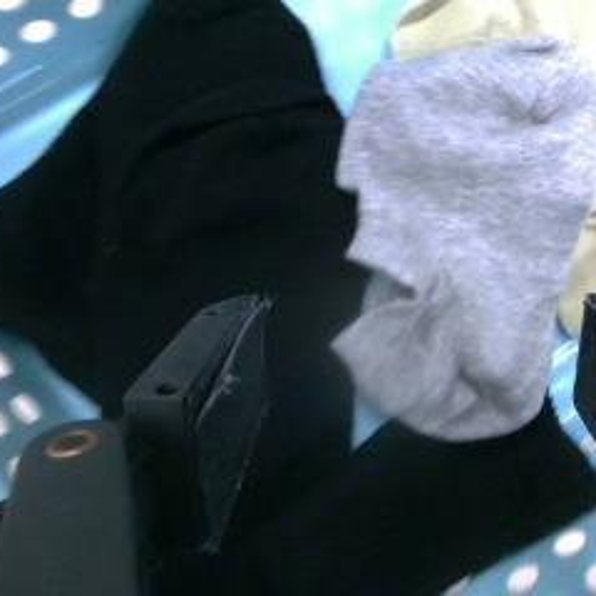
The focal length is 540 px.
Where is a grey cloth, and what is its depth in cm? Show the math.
Position in the image: (468, 167)
Opposite edges: (460, 438), (470, 49)
Size in the image = sqrt((470 - 460)^2 + (438 - 49)^2) = 389 px
True size: about 11.9 cm
Depth = focal length * true size / size in the image = 540 * 11.9 / 389 = 16.5 cm
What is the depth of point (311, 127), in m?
0.165
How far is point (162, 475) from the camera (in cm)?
6.9
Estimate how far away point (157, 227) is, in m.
0.157
